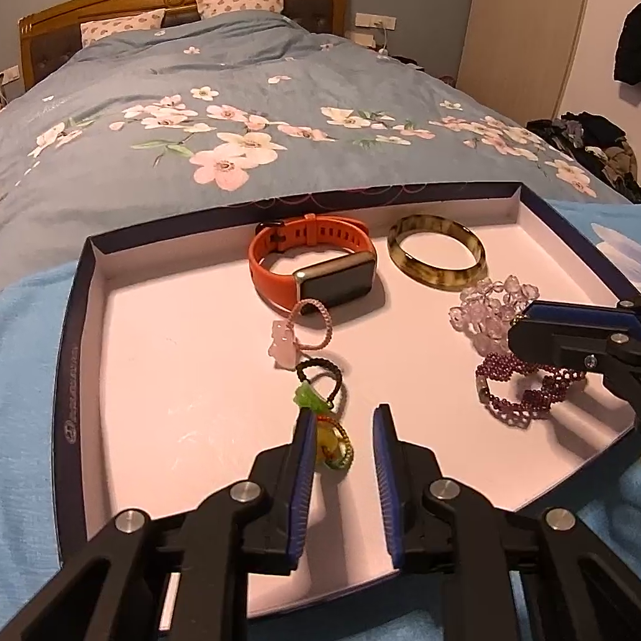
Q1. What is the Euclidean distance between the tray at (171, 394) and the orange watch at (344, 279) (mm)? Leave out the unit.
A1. 95

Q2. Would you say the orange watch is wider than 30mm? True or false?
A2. True.

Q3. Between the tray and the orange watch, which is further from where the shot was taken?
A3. orange watch

